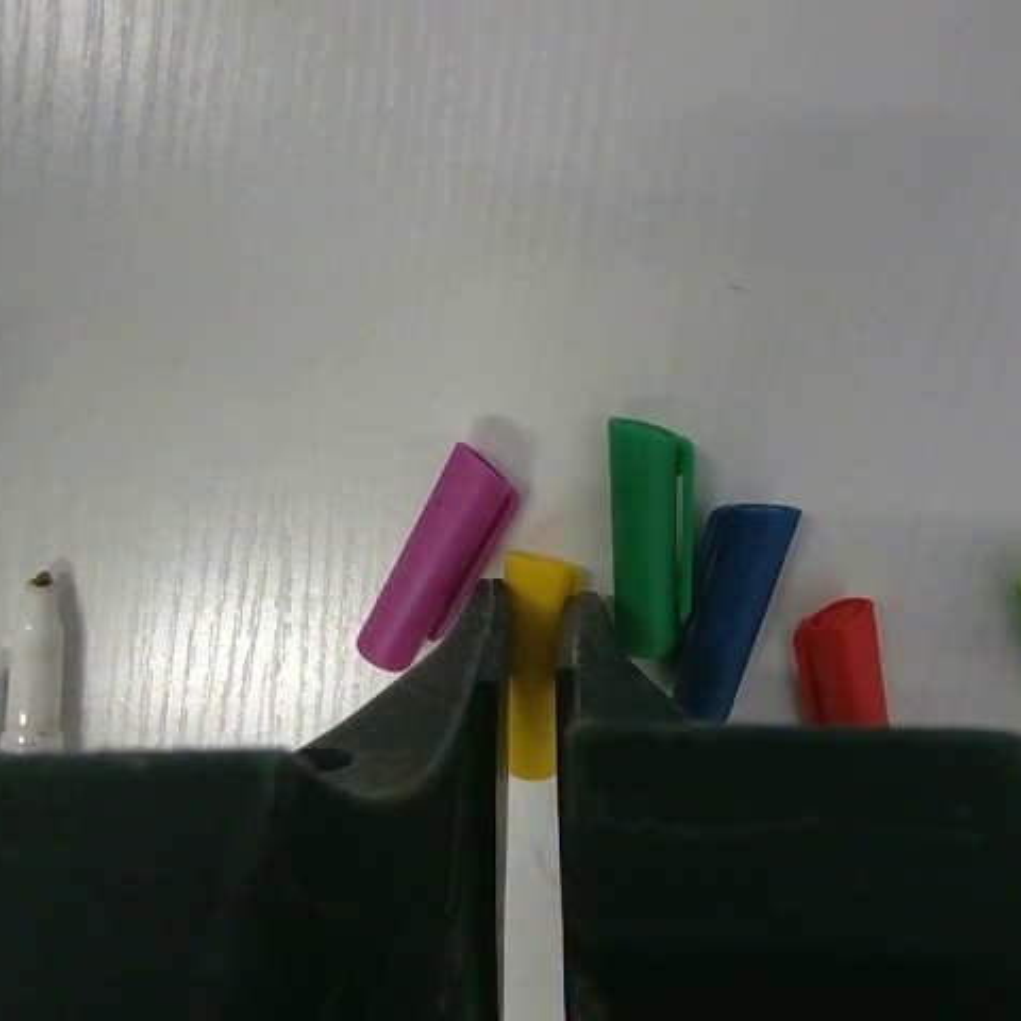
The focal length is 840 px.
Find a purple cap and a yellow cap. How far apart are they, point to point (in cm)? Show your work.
Purple cap: at (471, 505), depth ≈ 14.2 cm
Yellow cap: at (543, 583), depth ≈ 14.5 cm
Gap in the image plane ≈ 1.8 cm
Depth gap = 14.5 - 14.2 = 0.3 cm
Total distance = √(gap in the image plane² + depth gap²) = √(1.8² + 0.3²) = 1.8 cm
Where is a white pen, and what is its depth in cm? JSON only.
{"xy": [37, 643], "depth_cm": 15.0}
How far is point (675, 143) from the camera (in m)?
0.14
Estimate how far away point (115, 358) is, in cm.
14.2
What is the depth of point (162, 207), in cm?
13.8
